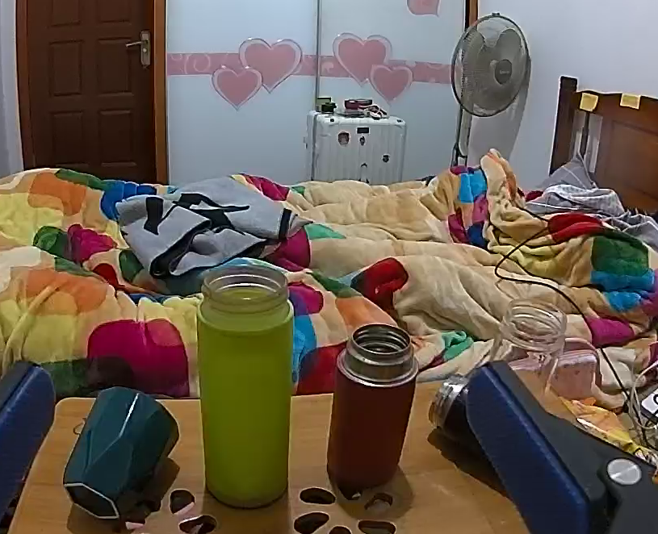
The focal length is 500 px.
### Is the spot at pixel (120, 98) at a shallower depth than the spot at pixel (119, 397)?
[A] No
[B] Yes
A

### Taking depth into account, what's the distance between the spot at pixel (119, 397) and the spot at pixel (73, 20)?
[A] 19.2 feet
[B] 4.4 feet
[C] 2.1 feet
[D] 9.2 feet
D

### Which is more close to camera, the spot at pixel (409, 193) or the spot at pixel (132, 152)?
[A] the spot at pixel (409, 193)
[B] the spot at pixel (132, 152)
A

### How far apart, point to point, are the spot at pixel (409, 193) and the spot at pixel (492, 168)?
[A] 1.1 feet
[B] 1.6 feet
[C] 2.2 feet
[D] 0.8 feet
D

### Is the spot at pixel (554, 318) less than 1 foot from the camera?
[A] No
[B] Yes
A

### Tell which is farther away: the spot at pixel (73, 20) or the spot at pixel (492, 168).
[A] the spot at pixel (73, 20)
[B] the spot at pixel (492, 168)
A

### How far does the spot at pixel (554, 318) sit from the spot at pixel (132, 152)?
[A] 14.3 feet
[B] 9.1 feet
B

